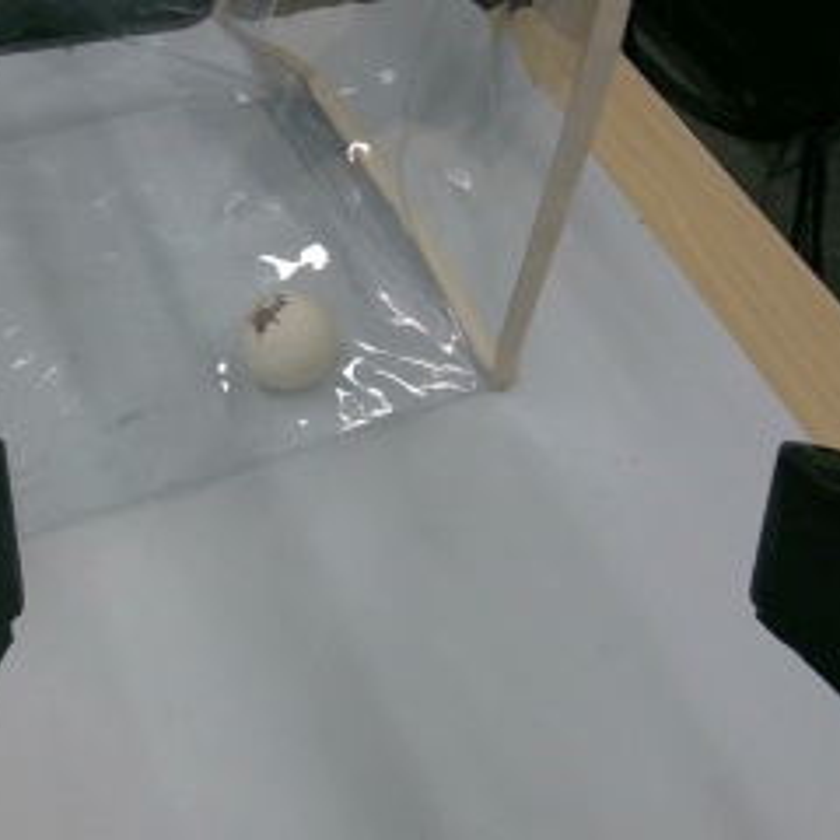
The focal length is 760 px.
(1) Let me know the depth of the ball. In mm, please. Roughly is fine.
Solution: approx. 323 millimetres
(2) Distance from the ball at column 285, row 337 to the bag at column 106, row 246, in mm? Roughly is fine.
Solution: approx. 97 millimetres
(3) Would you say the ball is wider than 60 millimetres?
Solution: no
